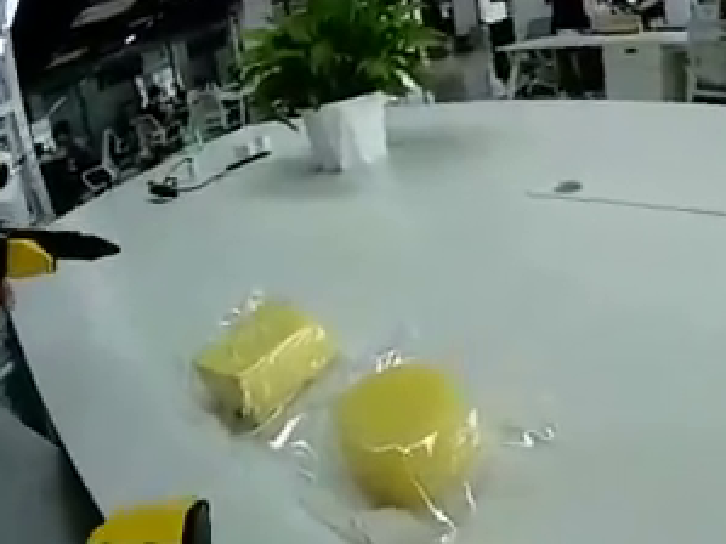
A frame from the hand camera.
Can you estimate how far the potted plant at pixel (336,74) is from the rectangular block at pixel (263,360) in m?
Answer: Estimated: 0.607 m.
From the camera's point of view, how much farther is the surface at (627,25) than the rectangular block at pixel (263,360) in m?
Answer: Close to 2.925 m.
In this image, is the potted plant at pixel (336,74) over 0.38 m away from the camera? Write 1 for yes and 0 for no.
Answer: 1
